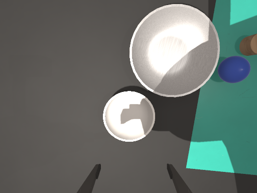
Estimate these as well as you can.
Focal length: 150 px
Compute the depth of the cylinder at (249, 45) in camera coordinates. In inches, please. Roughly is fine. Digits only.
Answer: 9
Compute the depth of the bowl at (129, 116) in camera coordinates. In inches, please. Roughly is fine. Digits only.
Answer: 10
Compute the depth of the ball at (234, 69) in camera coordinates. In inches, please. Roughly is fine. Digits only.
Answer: 8
